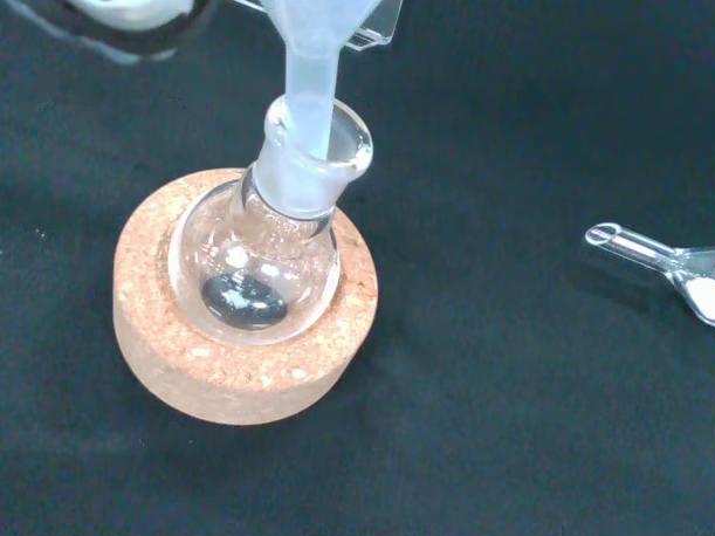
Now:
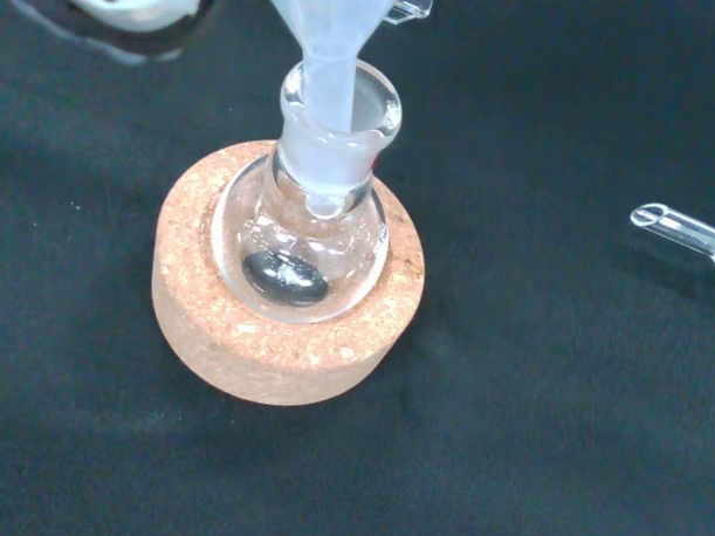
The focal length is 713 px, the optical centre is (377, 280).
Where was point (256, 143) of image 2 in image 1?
[215, 171]
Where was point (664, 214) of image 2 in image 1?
[616, 233]
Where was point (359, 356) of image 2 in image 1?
[311, 377]
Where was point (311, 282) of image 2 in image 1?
[266, 305]
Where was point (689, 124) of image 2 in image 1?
[648, 144]
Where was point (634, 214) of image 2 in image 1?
[589, 233]
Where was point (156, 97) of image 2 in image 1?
[122, 126]
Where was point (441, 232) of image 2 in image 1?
[401, 253]
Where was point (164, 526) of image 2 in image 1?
out of view
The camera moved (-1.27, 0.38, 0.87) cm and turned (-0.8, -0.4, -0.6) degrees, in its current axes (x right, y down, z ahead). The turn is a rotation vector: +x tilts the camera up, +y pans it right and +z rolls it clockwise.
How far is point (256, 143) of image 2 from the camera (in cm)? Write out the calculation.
Match in image 1: (215, 171)
Lens distortion: small
Corrected for the turn = (215, 171) rotated by (0.8, 0.4, 0.6) degrees = (221, 159)
Disparity in x = 221 - 256 = -35 px
Pixels from centre = 221 - 377 = -156 px
Depth = (focal length * move right - pixels from centre * move ahead) / disparity = (713 * (-1.27) - (-156) * 0.87) / (-35) = (-905.51 - (-135.72)) / (-35) = -769.79 / (-35) = 22.0 cm
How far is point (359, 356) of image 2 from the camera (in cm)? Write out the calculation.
Match in image 1: (311, 377)
Lens distortion: small
Corrected for the turn = (311, 377) rotated by (0.8, 0.4, 0.6) degrees = (315, 366)
Disparity in x = 315 - 359 = -44 px
Pixels from centre = 315 - 377 = -62 px
Depth = (focal length * move right - pixels from centre * move ahead) / disparity = (713 * (-1.27) - (-62) * 0.87) / (-44) = (-905.51 - (-53.94)) / (-44) = -851.57 / (-44) = 19.4 cm
